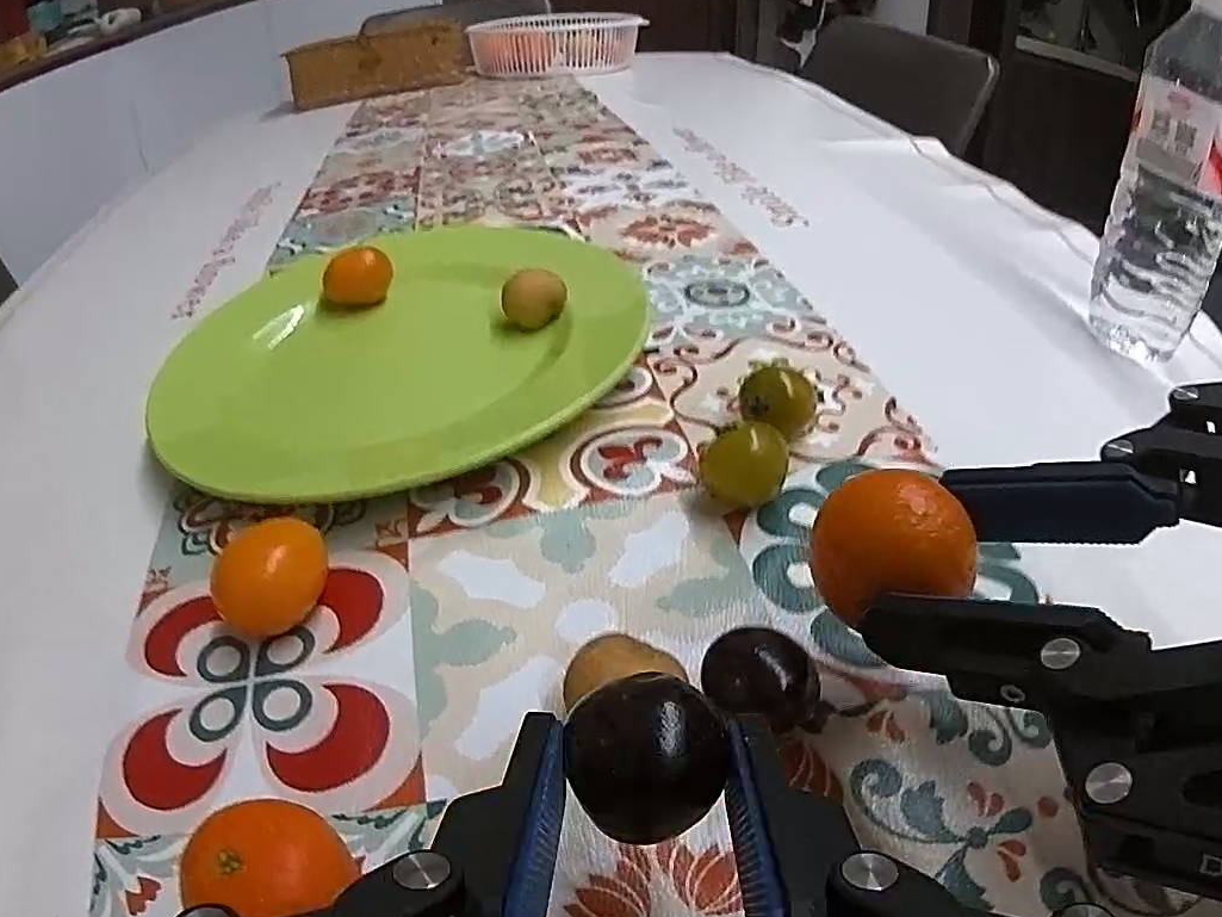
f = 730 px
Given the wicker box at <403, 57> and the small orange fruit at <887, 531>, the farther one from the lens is the wicker box.
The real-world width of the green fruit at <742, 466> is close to 2.8 centimeters.
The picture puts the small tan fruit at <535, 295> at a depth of 29.6 centimeters.
